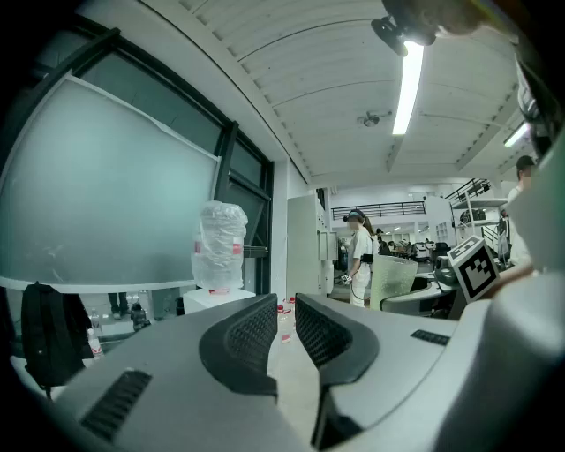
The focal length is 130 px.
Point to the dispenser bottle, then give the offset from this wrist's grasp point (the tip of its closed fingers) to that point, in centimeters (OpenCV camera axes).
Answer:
[219, 247], offset (-31.3, 4.7, 48.1)

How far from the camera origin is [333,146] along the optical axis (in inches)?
84.22

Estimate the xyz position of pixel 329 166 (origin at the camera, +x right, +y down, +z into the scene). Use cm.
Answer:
(102.3, -134.8, 275.6)

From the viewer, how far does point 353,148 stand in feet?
7.02

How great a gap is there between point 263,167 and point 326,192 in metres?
5.28

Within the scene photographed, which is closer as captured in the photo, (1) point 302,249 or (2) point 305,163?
(1) point 302,249

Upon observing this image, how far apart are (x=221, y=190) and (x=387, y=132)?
265.0 centimetres

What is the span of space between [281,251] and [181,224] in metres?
1.25

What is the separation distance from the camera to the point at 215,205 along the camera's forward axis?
24.70 inches

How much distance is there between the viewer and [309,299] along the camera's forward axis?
9.7cm

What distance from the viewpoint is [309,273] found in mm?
1652

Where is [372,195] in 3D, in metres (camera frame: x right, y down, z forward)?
(4.953, -1.743, 6.623)

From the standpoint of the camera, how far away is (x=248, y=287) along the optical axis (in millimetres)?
1833

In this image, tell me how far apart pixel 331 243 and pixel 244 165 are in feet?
5.63

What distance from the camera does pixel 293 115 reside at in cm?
158.6

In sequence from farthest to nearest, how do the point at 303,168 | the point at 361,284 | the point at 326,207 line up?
1. the point at 326,207
2. the point at 303,168
3. the point at 361,284

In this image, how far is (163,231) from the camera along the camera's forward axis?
81.3 centimetres

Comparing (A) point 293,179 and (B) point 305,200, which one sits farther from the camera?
(A) point 293,179
